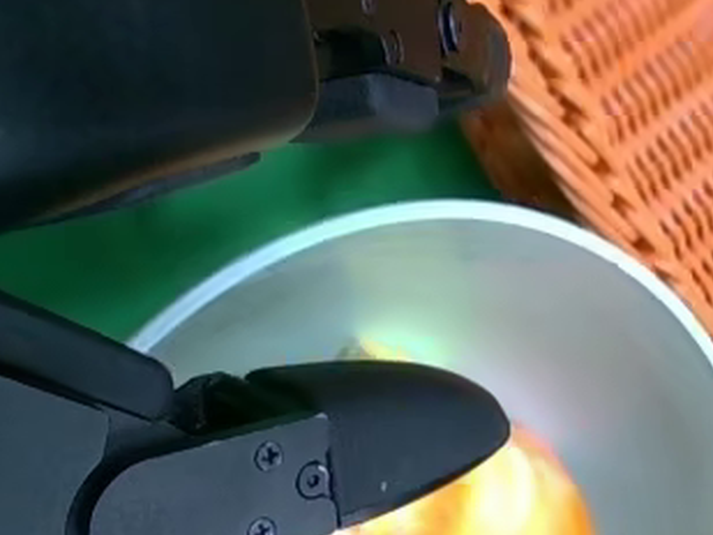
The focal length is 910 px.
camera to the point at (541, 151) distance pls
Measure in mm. Approximately 207 millimeters.
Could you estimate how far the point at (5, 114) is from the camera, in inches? Approximately 2.8 inches.
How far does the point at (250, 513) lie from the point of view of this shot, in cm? Approximately 11.8 centimeters.
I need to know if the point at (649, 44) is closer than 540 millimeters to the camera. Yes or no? Yes.
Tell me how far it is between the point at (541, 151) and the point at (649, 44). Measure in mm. Approximately 124 millimeters.
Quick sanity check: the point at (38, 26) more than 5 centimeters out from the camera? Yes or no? Yes.
